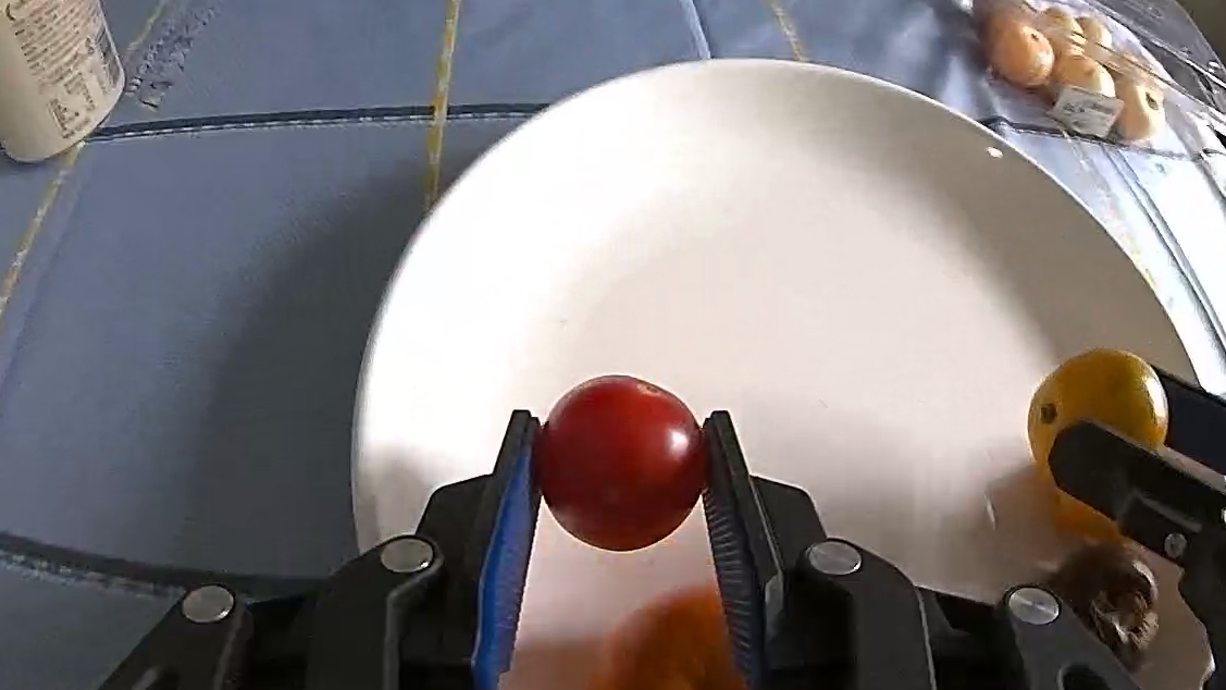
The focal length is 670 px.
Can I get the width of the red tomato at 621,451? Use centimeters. Roughly 3.0 centimeters
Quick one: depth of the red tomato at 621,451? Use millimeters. Roughly 108 millimeters
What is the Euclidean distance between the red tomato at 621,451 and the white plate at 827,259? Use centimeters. Roughly 12.4 centimeters
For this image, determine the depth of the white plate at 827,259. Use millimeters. Roughly 208 millimeters
